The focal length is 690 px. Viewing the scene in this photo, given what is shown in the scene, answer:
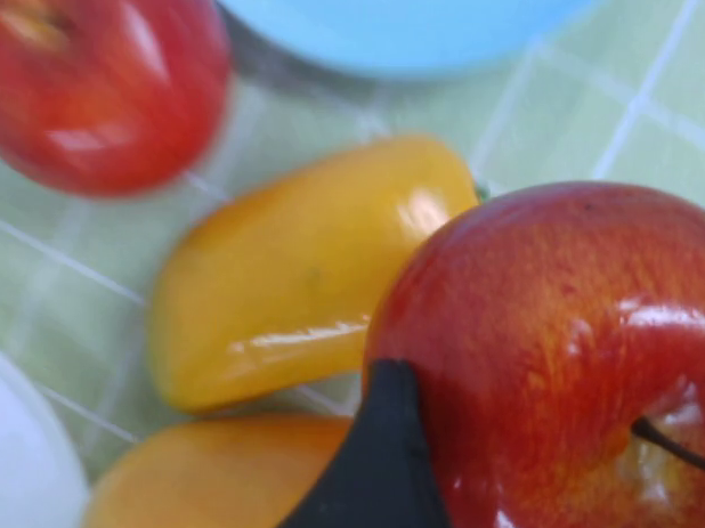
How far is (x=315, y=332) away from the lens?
8.00 inches

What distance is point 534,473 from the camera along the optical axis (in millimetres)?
96

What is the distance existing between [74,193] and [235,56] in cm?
7.8

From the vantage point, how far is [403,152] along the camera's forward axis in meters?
0.205

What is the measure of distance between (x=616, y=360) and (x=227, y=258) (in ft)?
0.445

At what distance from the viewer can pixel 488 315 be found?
9.9cm

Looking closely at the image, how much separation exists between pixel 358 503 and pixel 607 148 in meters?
0.202

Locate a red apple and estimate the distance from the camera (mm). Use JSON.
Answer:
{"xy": [559, 329], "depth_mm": 96}

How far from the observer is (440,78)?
0.243m

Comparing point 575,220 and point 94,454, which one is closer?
point 575,220

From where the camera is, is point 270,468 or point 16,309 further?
point 16,309

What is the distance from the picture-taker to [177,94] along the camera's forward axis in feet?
0.645

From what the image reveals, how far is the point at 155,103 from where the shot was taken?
19.4 centimetres

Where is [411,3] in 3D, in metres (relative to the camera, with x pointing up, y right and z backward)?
(0.090, 0.020, -0.240)

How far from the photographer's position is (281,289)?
202 millimetres

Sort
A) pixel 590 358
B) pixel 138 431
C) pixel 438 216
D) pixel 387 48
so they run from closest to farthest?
1. pixel 590 358
2. pixel 438 216
3. pixel 387 48
4. pixel 138 431

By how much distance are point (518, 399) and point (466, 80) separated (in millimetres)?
170

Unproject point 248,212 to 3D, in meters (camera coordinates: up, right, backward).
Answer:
(0.016, -0.032, -0.209)
